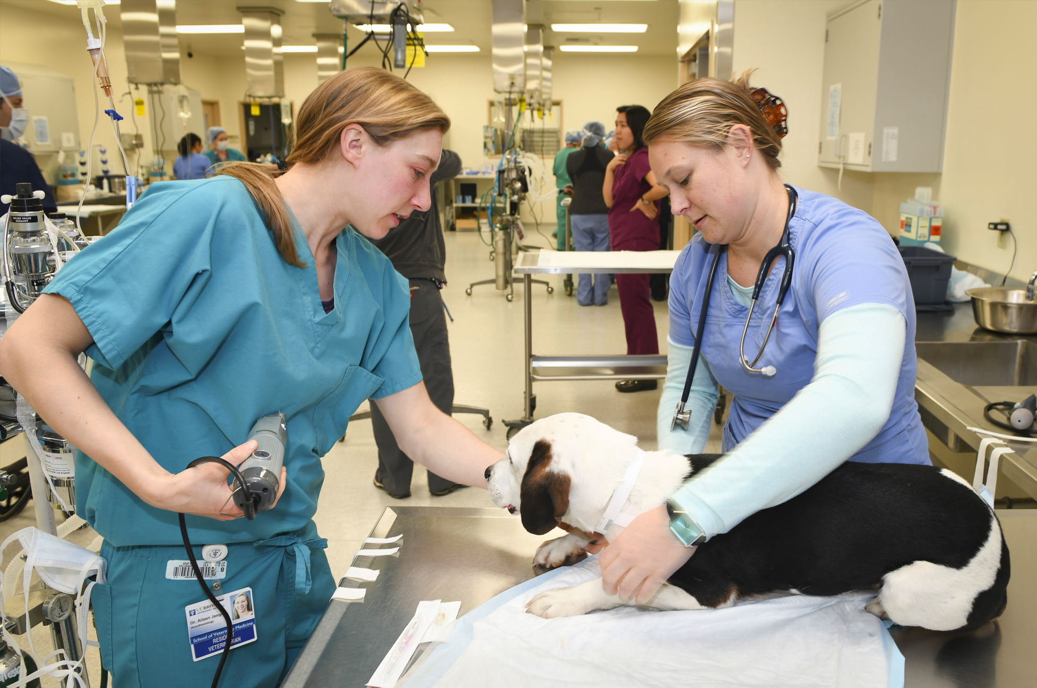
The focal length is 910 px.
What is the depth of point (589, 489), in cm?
124.8
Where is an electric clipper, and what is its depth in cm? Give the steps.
Location: (262, 465)
Opposite edges: (250, 517), (276, 413)
Size in the image = √((276 − 250)² + (517 − 413)²) = 107 px
Real size ≈ 13.0 cm
Distance from the camera = focal length × real size / size in the image = 910 × 13.0 / 107 = 110.6 cm
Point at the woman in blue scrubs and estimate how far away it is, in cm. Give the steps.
Location: (805, 343)
Opposite edges: (746, 72), (759, 508)
Size in the image = √((759 − 746)² + (508 − 72)²) = 436 px
Real size ≈ 61.4 cm
Distance from the camera = focal length × real size / size in the image = 910 × 61.4 / 436 = 128.2 cm
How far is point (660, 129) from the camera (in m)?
1.307
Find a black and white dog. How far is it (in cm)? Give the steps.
Location: (768, 546)
Opposite edges: (491, 488), (1005, 567)
Size in the image = √((1005 − 491)² + (567 − 488)²) = 520 px
Real size ≈ 68.7 cm
Distance from the camera = focal length × real size / size in the image = 910 × 68.7 / 520 = 120.2 cm
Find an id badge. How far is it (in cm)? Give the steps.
Location: (217, 627)
Opposite edges: (190, 642), (253, 603)
Size in the image = √((253 − 190)² + (642 − 603)²) = 74 px
Real size ≈ 10.1 cm
Distance from the camera = focal length × real size / size in the image = 910 × 10.1 / 74 = 124.2 cm
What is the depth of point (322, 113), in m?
1.259
